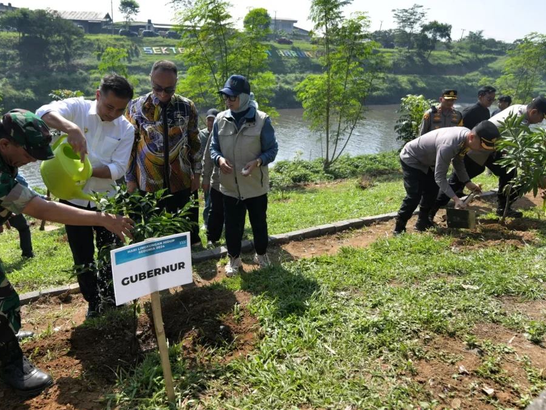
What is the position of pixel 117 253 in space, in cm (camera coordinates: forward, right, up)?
(184, -74, -23)

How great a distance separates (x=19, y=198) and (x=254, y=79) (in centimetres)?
1263

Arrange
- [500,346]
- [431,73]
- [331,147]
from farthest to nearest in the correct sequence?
[431,73]
[331,147]
[500,346]

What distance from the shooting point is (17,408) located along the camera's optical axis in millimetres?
2132

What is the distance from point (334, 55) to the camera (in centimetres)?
1443

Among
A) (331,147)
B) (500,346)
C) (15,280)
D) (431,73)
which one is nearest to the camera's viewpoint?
(500,346)

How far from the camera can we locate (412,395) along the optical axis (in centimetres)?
232

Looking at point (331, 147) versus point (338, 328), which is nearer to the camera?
point (338, 328)

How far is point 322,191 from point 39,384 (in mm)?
8355

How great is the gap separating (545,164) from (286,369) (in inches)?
160

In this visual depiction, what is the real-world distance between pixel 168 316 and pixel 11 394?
1128 mm

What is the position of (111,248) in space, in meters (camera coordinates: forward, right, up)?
(2.70, -1.14, -0.30)

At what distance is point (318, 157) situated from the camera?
19.3 m

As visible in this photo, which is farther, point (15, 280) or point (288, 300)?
point (15, 280)

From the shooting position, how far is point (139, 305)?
3212 millimetres

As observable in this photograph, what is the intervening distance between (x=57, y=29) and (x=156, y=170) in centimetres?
4193

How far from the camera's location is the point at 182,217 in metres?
3.09

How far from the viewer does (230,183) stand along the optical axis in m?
3.80

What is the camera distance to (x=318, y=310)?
10.2 ft

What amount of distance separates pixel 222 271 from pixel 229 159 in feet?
4.08

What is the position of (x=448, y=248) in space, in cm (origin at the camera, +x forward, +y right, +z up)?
(449, 189, -47)

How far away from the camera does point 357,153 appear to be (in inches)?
782

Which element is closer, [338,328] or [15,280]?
[338,328]
